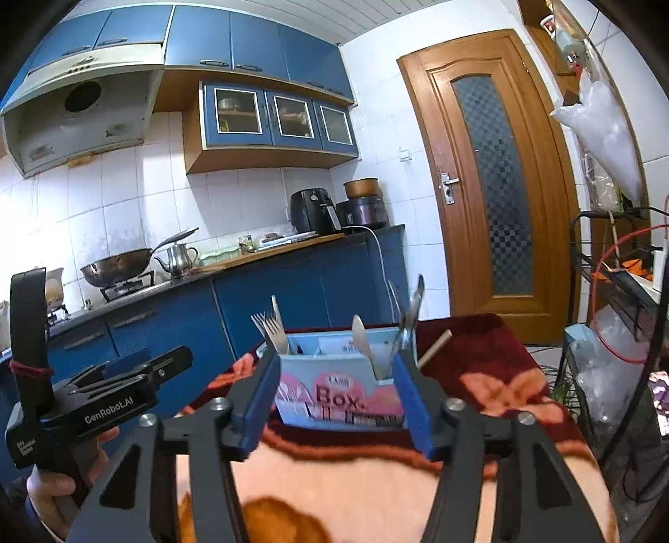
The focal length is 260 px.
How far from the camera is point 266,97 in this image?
106.3 centimetres

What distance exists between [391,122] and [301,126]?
23.69 inches

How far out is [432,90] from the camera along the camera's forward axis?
3.502ft

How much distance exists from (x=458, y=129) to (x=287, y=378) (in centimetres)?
147.1

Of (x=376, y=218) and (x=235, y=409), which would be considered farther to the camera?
(x=376, y=218)

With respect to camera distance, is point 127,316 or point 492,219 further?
point 492,219

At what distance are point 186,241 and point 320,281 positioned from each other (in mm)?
725

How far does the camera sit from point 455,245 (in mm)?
1331

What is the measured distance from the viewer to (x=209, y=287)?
2.514 ft

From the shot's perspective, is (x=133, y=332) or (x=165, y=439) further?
(x=133, y=332)

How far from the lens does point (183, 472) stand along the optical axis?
0.224 m

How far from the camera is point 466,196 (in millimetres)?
1205

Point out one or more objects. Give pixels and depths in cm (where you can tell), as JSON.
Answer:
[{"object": "box", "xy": [339, 389], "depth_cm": 27.5}, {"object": "metal spoon", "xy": [412, 309], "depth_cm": 28.2}, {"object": "chopstick", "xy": [435, 349]}, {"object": "pale spoon", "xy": [362, 343], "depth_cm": 25.6}]

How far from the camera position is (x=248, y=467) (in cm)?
24.1

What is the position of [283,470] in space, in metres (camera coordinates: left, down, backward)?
(0.059, 0.205, -0.235)

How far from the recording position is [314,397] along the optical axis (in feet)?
0.949

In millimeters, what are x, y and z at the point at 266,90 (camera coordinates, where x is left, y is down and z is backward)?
(376, -1093, -1055)

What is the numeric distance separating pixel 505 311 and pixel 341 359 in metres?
1.392
